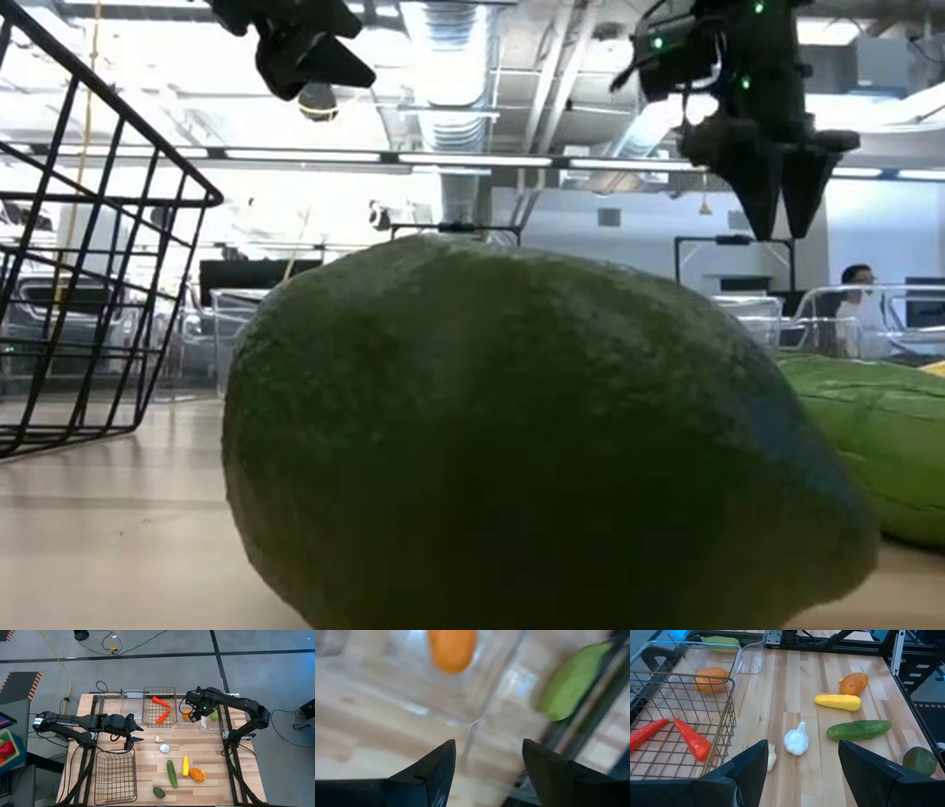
the garlics at (796, 740) separation from fingertips: 22.5 centimeters.
